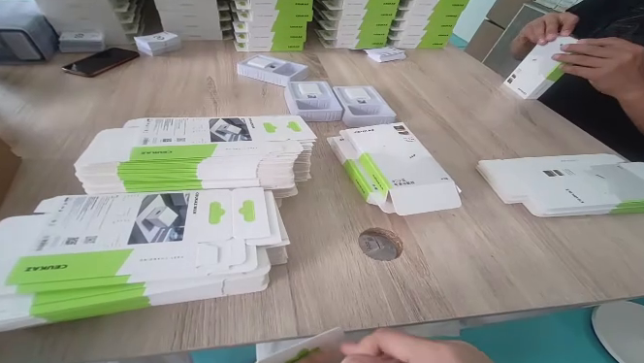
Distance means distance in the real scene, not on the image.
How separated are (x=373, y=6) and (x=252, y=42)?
31.8 cm

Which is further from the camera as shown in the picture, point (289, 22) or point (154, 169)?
point (289, 22)

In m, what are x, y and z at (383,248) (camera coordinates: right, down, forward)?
(0.070, 0.105, 0.374)

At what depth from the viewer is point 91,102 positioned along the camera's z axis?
51.2 cm

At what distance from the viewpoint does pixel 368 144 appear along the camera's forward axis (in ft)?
1.360

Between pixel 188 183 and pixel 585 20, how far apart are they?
1.019 m

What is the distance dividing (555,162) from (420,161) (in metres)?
0.254

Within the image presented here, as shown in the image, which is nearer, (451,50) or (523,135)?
(523,135)

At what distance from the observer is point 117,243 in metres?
0.260

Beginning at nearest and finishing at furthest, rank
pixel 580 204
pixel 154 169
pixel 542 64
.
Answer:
1. pixel 154 169
2. pixel 580 204
3. pixel 542 64

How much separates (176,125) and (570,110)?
3.724 ft

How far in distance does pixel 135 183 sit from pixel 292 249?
201 mm

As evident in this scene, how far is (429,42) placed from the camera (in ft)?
2.790

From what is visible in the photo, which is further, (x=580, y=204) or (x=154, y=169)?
(x=580, y=204)

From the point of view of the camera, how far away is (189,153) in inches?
12.25

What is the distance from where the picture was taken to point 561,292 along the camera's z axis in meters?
0.371

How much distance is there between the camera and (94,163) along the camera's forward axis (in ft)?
0.938

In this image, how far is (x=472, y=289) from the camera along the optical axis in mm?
356

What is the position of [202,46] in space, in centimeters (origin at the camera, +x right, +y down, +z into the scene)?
(-30.9, -45.8, 71.6)

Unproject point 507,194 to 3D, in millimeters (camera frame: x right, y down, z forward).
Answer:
(259, 22, 461)

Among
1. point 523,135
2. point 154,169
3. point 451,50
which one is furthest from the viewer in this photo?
point 451,50

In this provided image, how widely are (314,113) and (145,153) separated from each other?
31.6cm

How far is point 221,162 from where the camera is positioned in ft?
1.047
